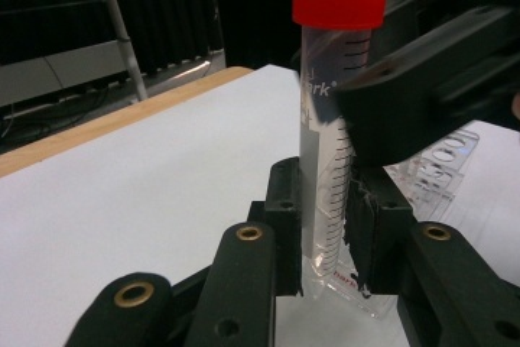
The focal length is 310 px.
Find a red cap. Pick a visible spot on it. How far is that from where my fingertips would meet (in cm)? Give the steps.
Where the fingertips would meet: at (321, 194), depth ≈ 11.4 cm
Red cap: at (338, 15), depth ≈ 6.8 cm
Ahead = object depth - fingertip depth = 6.8 - 11.4 = -4.6 cm
Right of the fingertips ≈ 0.0 cm
Down from the fingertips ≈ -4.2 cm
Distance = sqrt(ahead^2 + right^2 + down^2) = sqrt((-4.6)^2 + 0.0^2 + (-4.2)^2) = 6.2 cm
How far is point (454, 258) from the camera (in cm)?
6.2
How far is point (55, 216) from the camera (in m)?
0.292
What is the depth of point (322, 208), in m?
0.093
